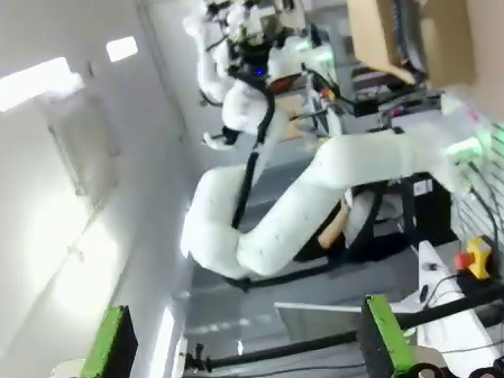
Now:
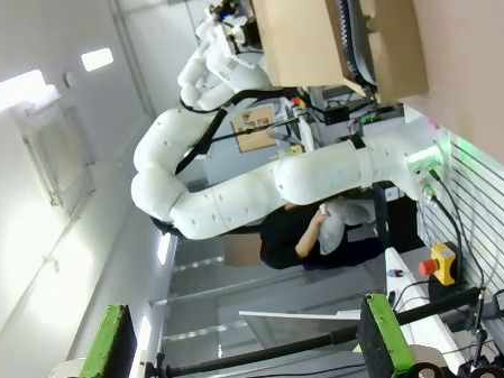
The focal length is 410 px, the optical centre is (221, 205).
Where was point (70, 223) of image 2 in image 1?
[94, 213]
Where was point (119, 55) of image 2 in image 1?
[143, 45]
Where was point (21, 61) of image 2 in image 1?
[44, 50]
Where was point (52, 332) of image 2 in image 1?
[76, 323]
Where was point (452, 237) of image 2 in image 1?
[488, 230]
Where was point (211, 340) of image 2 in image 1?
[232, 334]
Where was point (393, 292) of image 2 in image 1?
[426, 285]
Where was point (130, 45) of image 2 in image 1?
[154, 36]
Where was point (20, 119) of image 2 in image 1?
[45, 108]
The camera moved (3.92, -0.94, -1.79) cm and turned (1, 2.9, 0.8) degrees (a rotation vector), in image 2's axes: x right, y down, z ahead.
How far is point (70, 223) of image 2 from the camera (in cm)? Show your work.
In image 1: (94, 213)
Lens distortion: too large to triangulate
Depth ≈ 293.2 cm
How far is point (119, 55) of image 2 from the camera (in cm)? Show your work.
In image 1: (143, 45)
Lens distortion: too large to triangulate
Depth ≈ 511.7 cm
